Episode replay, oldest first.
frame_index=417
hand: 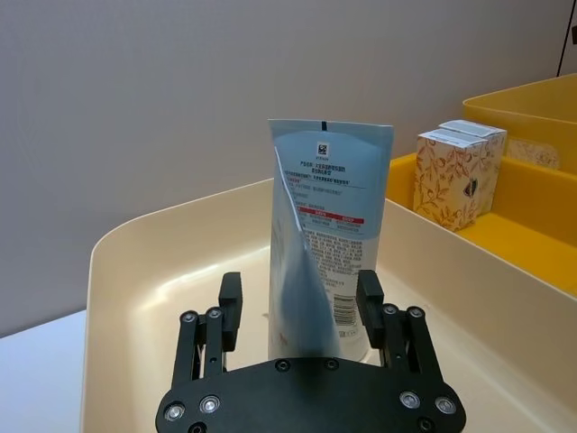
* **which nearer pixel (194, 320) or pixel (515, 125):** Pixel (194, 320)
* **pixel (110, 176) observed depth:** 317 millimetres
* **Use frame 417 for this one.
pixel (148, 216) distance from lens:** 340 millimetres
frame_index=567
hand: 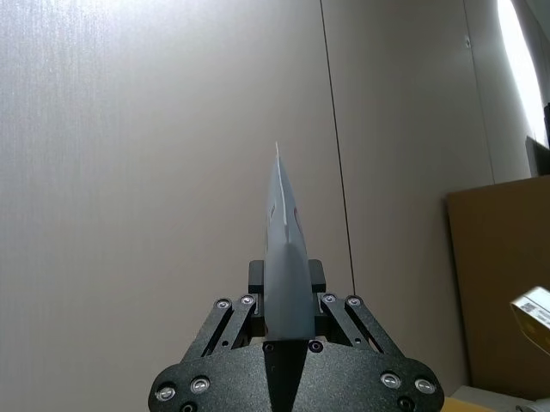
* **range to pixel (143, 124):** 409 millimetres
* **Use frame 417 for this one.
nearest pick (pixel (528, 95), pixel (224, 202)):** Pixel (224, 202)
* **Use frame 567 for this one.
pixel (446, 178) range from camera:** 992 millimetres
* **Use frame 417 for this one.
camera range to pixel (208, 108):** 330 millimetres
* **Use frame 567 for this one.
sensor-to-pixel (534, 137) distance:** 1911 millimetres
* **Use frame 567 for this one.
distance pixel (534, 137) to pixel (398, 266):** 1760 millimetres
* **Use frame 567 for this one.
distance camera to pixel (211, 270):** 442 millimetres
